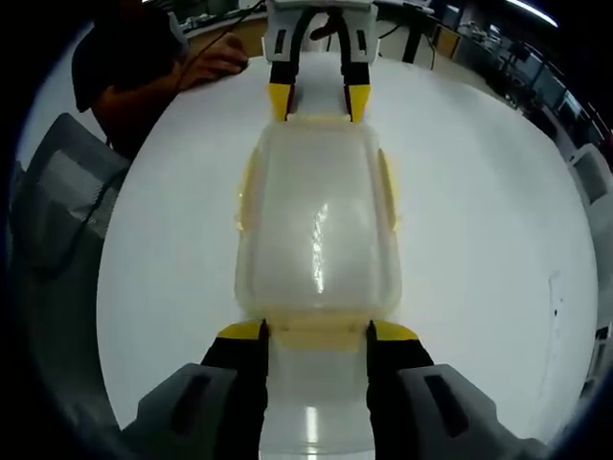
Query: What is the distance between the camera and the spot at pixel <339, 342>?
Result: 11.6 cm
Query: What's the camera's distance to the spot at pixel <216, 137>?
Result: 18.3 cm
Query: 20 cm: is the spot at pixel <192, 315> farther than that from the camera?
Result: nope
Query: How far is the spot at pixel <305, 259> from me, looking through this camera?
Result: 13.3 cm
